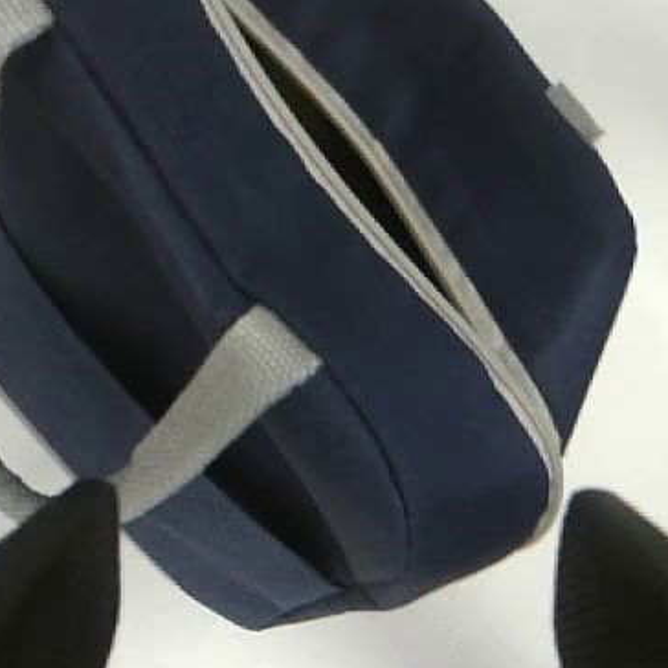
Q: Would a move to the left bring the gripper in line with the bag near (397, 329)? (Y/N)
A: N
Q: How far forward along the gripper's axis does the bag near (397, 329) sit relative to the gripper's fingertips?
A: 87 mm
